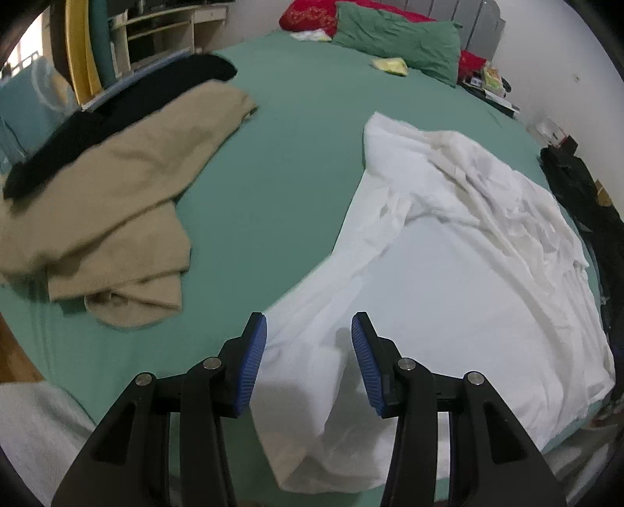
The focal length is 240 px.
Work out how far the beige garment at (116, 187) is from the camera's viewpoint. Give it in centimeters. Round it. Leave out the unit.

13

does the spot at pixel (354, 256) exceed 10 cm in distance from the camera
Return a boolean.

true

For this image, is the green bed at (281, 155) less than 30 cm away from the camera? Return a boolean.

true

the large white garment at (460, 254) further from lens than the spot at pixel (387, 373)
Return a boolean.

true

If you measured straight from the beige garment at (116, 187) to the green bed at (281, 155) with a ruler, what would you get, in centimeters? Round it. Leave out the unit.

16

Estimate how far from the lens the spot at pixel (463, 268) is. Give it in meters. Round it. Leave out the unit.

0.18

